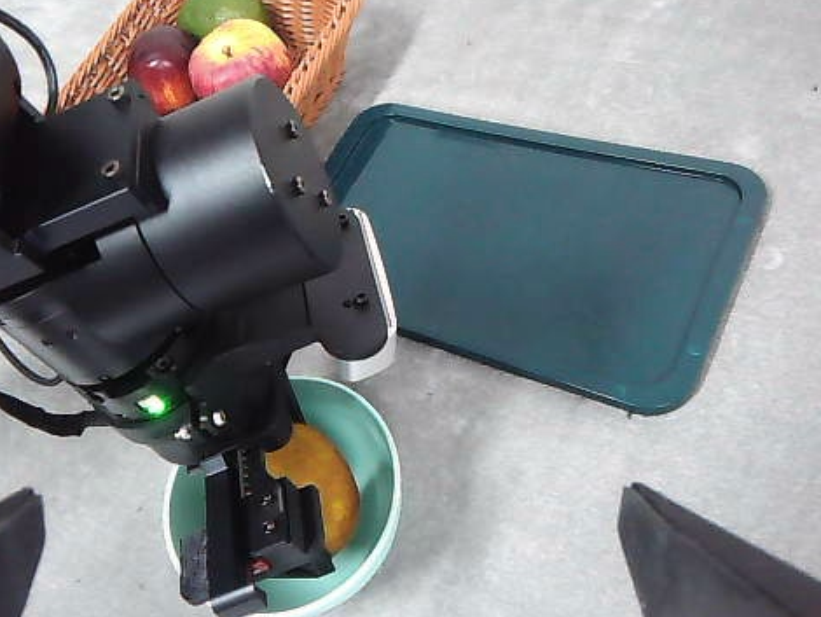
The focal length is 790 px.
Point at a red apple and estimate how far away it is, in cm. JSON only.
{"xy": [241, 49], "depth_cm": 52.9}
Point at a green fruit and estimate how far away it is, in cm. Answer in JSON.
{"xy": [210, 6], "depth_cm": 58.7}
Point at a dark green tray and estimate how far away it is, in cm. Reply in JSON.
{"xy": [575, 264], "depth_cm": 45.4}
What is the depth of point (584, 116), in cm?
51.1
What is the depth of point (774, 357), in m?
0.397
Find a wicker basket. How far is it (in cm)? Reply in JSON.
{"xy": [311, 0], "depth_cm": 58.5}
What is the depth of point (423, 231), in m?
0.498
